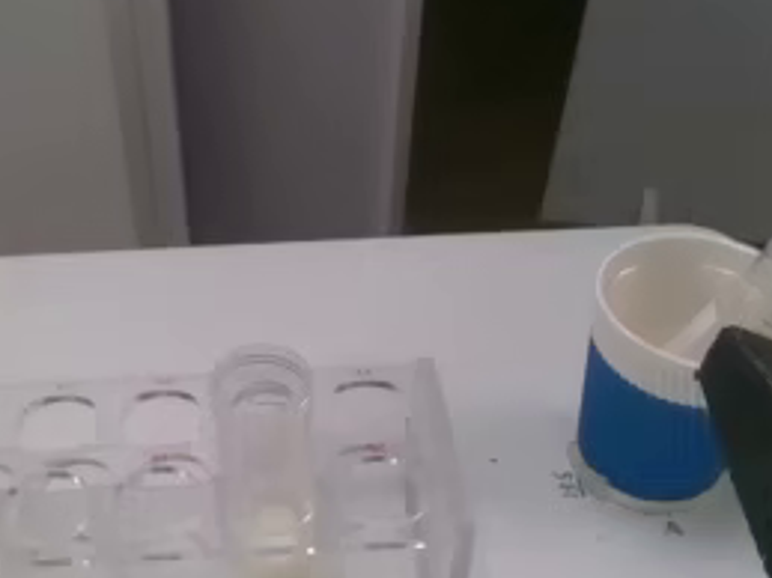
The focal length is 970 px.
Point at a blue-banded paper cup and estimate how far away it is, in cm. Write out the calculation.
Pixel: (651, 460)
Endpoints: (640, 504), (682, 230)
Size in pixels = sqrt((682 - 640)**2 + (504 - 230)**2) = 277 px
True size ~ 10.7 cm
Depth = focal length * true size / size in pixels = 970 * 10.7 / 277 = 37.5 cm
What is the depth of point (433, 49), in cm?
212.2
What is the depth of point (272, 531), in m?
0.32
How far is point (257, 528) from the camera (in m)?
0.32
